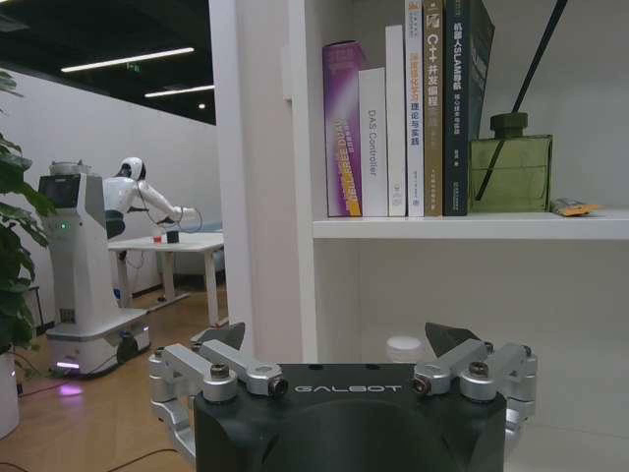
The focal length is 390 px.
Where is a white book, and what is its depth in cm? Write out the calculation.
Position in the image: (374, 179)
Opposite edges: (361, 142), (385, 141)
Size in the image = √((385 − 361)² + (142 − 141)²) = 24 px
Physical size ≈ 2.9 cm
Depth = focal length × physical size / size in the image = 390 × 2.9 / 24 = 47.1 cm
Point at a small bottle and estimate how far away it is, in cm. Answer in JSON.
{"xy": [509, 184], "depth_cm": 45.9}
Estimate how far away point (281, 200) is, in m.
0.700
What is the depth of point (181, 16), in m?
5.133
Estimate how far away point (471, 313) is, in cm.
61.7
